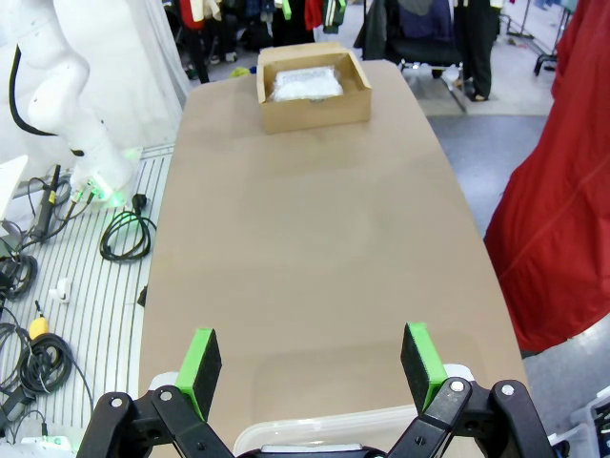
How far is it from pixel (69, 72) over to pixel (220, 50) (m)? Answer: about 2.355 m
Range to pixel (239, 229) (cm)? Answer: about 62.2 cm
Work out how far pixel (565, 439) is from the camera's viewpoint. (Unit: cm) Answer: about 90.1 cm
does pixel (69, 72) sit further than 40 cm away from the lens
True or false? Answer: true
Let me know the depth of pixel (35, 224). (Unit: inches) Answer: about 31.6 in
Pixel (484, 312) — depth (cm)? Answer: about 49.0 cm
